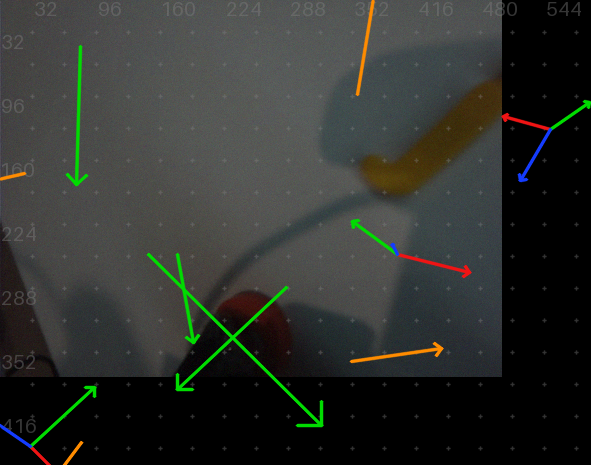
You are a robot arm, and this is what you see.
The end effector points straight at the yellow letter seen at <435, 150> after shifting 4 centimeters right and 5 centimeters up.
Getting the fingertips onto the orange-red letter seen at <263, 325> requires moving 1 centimeter right, 0 centimeters up and 0 centimeters back.
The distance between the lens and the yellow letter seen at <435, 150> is 7 centimeters.
